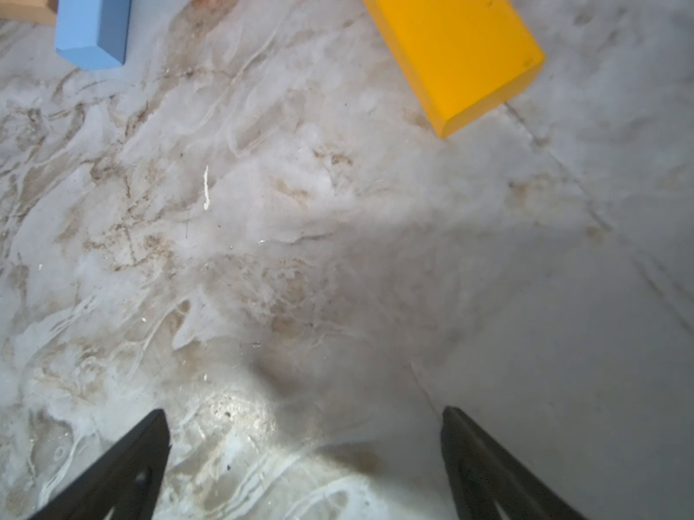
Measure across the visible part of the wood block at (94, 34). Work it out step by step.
True size ~ 3.2 cm
Endpoints: (56, 34), (126, 34)
Apparent size = 126 - 56 = 70 px
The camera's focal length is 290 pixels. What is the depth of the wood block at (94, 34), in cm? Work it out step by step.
Distance from the camera = focal length * true size / apparent size = 290 * 3.2 / 70 = 13.3 cm
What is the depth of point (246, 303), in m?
0.121
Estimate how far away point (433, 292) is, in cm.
10.0
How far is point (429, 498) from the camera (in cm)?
9.9
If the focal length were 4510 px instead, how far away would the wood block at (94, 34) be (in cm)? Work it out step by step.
Distance from the camera = focal length * true size / apparent size = 4510 * 3.2 / 70 = 206.2 cm
